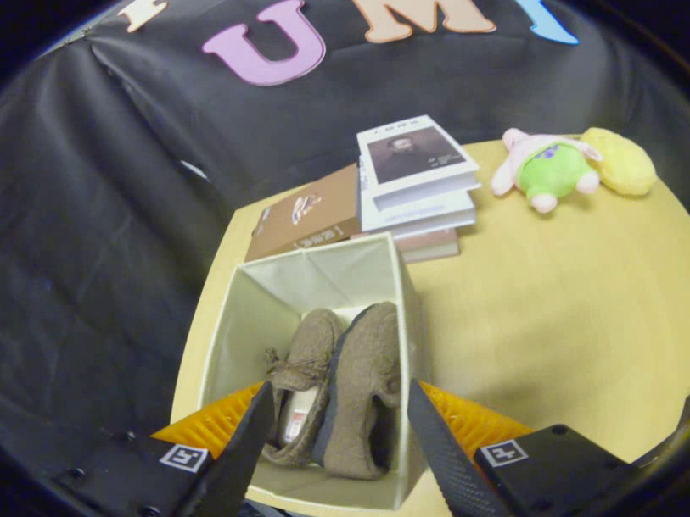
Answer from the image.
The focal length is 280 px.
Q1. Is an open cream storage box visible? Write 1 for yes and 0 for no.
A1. 1

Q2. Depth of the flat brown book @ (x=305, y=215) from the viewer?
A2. Somewhere near 52.7 cm.

